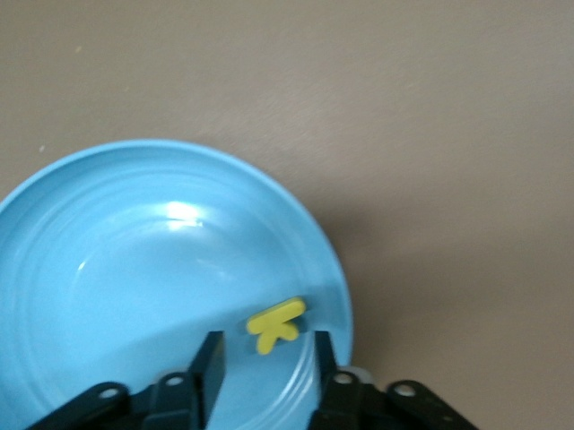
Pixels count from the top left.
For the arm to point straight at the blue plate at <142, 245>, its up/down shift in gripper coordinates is 1.8 inches up.
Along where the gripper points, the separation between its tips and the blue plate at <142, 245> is 1.1 inches.
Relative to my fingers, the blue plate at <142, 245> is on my left.
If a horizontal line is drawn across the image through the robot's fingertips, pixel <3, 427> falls below it.
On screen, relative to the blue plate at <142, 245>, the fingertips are lower.
